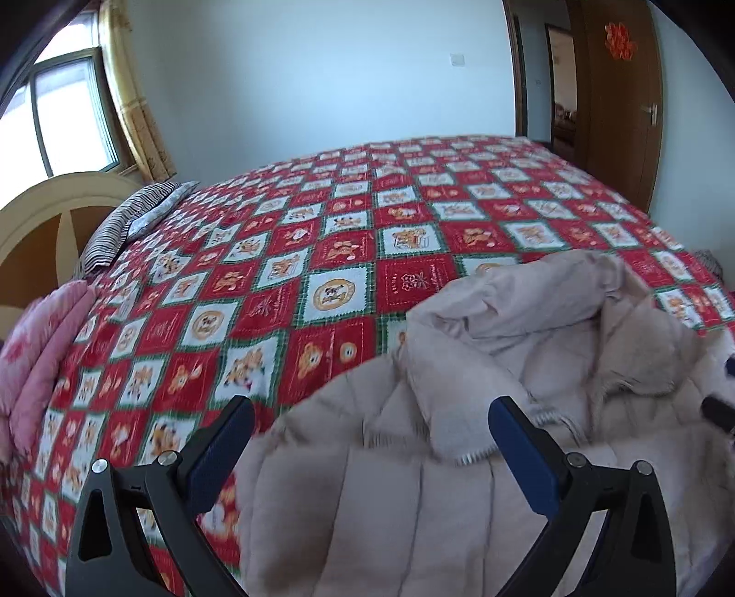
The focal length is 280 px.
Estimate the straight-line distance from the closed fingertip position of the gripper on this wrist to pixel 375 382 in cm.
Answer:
8.6

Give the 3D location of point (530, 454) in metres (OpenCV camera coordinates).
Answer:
(0.048, 0.042, 0.068)

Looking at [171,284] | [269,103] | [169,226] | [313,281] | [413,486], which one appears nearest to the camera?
[413,486]

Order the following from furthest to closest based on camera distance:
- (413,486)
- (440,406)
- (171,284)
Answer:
(171,284) > (440,406) > (413,486)

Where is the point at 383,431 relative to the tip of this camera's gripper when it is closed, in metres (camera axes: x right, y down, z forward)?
(0.009, 0.044, 0.052)

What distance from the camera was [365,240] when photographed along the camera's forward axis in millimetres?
411

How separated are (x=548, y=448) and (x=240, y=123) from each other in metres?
2.25

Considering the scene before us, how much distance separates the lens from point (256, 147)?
65.33 inches

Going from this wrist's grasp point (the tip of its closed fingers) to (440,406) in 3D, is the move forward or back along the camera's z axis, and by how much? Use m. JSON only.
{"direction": "forward", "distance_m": 0.040}

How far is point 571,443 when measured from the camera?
15.5cm

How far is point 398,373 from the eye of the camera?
0.22 meters

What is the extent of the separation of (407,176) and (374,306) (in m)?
0.45

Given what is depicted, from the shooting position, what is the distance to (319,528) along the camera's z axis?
0.13 meters

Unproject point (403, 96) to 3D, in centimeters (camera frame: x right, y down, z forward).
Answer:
(21.8, -149.4, 148.3)

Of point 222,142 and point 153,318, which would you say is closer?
point 153,318

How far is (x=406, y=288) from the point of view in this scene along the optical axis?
321 millimetres

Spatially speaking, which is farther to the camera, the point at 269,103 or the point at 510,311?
the point at 269,103

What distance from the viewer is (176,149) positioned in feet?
4.88

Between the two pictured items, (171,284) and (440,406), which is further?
(171,284)

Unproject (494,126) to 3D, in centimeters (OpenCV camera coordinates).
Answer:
(91.6, -141.1, 160.0)

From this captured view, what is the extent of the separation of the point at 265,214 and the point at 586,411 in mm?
669

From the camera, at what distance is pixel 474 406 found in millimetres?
169

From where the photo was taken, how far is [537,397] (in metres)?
0.20

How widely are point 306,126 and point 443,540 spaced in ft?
6.96

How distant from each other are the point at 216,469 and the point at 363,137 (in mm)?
2074

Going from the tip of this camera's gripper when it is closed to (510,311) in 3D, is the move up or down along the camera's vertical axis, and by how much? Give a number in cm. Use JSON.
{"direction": "up", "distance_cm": 4.0}

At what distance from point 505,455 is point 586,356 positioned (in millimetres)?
199
